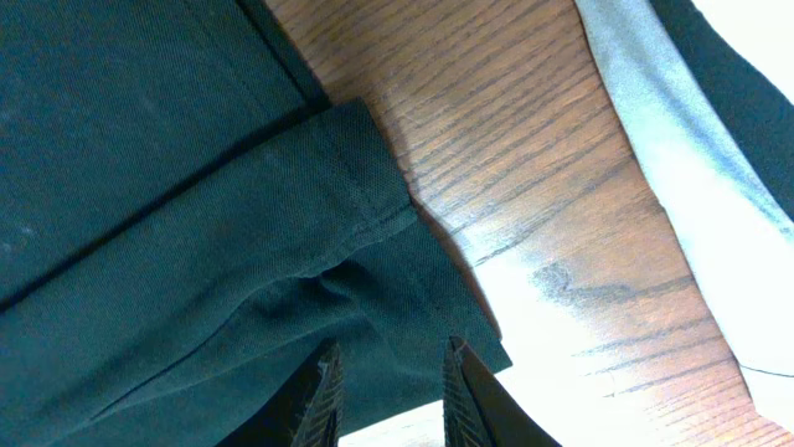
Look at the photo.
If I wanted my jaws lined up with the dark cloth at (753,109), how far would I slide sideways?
Close to 10.7 centimeters to the right.
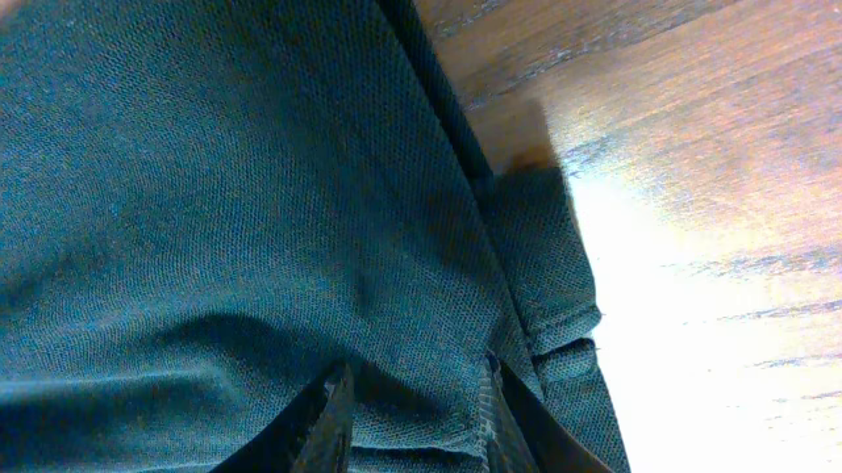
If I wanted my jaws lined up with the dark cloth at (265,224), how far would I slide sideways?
Close to 3.4 centimeters to the left.
